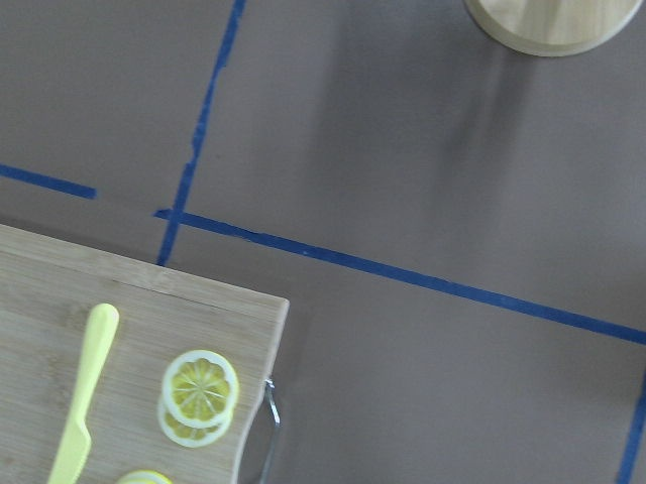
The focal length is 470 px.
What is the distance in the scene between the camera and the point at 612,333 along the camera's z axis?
14.40 inches

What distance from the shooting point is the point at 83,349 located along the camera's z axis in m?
0.365

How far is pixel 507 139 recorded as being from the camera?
0.377m

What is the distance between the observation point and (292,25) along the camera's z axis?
0.392m

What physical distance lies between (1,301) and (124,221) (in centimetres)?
11.6

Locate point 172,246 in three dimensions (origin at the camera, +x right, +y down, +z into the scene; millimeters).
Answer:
(-127, 5, 389)

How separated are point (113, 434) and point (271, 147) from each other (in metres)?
0.260

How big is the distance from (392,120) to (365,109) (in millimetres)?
24

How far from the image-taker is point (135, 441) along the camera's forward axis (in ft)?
1.192

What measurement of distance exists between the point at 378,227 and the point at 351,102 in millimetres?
106

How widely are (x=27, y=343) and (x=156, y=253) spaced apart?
4.85 inches

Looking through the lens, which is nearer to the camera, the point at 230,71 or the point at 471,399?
the point at 471,399

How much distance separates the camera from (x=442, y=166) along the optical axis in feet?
1.244

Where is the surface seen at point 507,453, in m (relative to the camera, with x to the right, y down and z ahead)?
(0.144, 0.167, 0.366)

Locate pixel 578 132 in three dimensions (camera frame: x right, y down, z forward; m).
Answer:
(0.204, -0.087, 0.374)

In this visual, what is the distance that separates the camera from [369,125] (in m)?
0.384

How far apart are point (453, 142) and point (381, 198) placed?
74 millimetres

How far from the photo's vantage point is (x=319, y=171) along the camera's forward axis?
15.14 inches

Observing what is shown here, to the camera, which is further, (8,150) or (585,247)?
(8,150)

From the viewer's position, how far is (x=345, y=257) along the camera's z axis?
0.380 metres

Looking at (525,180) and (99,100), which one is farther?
(99,100)
